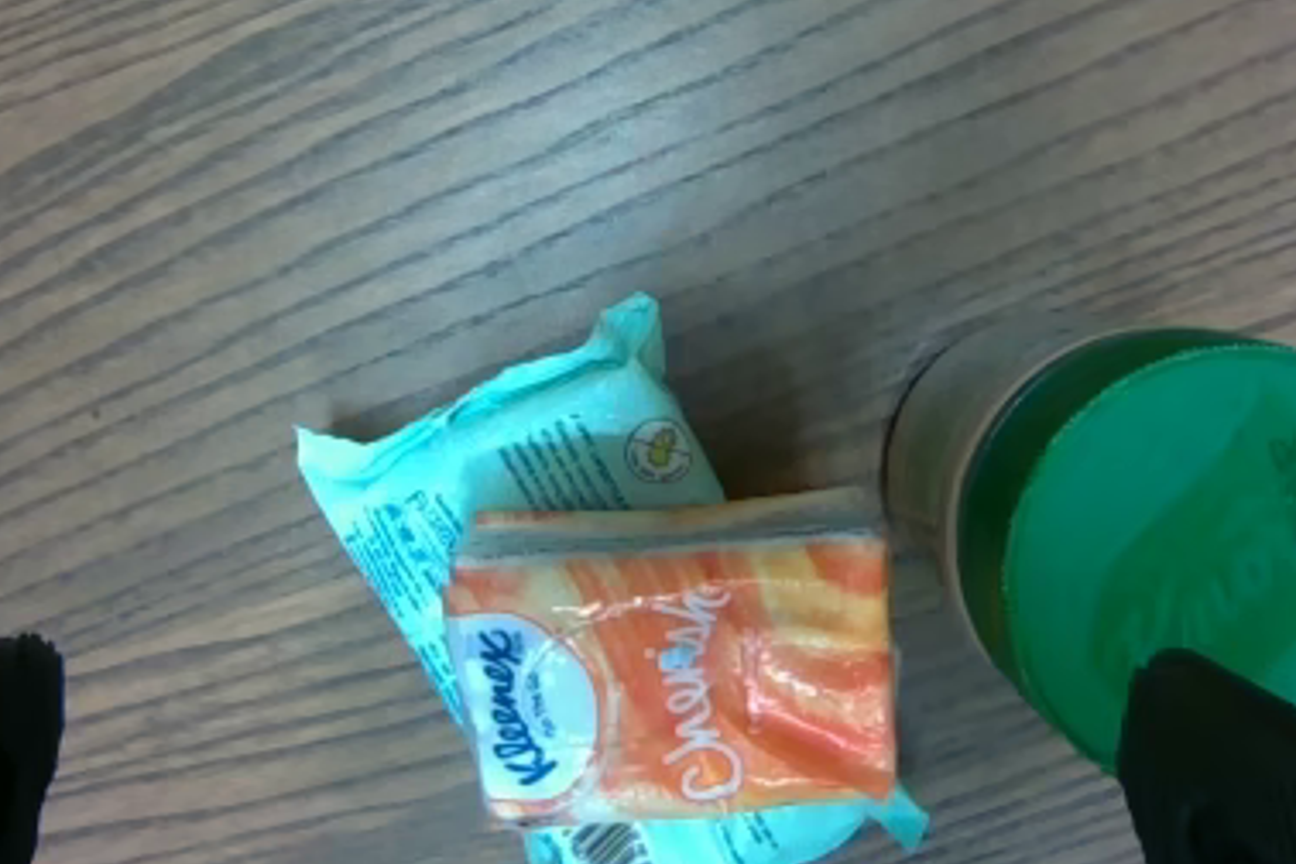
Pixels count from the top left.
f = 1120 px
### Of the two, the orange packet @ (663,629) and the green cap, which one is farther back?
The orange packet.

### Quick one: is the orange packet @ (663,629) under 100 millimeters wide? Return a boolean.
True

### How far does the camera sit from the pale teal packet @ (564,437)? (Unit: millimetres)
208 millimeters.

